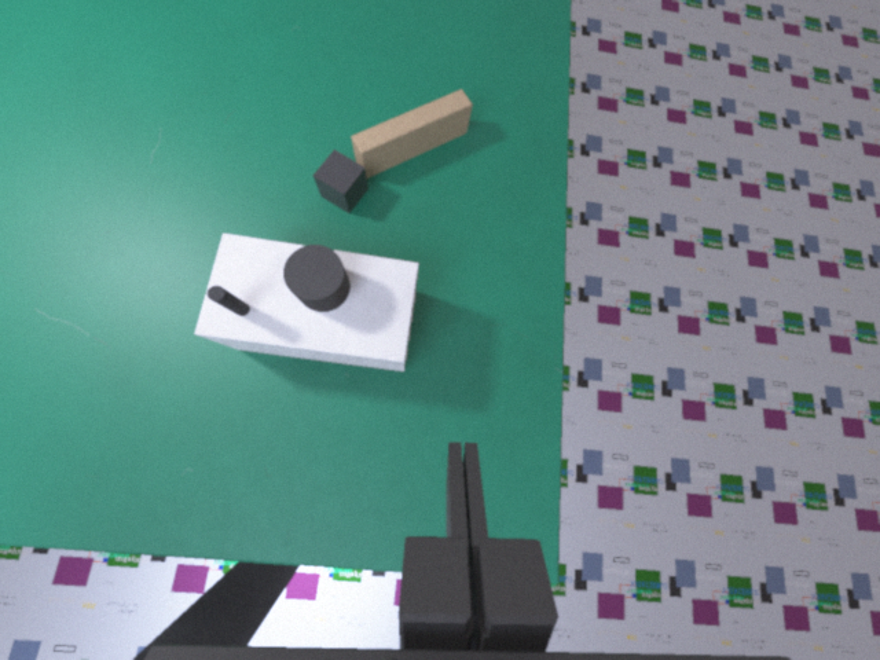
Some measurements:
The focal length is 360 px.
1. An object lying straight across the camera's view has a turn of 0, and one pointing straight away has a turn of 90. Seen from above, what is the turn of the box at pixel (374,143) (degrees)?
31°
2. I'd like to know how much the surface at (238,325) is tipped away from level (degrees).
0°
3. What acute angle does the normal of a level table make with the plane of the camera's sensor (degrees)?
76°
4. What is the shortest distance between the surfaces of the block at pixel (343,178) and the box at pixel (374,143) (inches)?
0.3 inches
